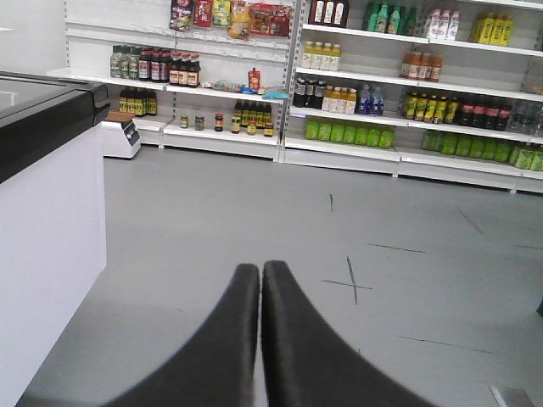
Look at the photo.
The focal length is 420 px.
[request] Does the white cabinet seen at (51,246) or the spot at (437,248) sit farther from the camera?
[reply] The spot at (437,248) is deeper.
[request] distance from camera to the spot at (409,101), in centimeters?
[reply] Roughly 330.9 cm.
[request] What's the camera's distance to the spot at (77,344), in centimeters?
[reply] It's about 136.6 cm away.
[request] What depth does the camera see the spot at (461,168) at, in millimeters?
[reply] 3245 mm, roughly.
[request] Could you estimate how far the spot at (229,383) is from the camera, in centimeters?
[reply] It's 7.1 cm away.
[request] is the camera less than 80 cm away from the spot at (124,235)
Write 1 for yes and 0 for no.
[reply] 0
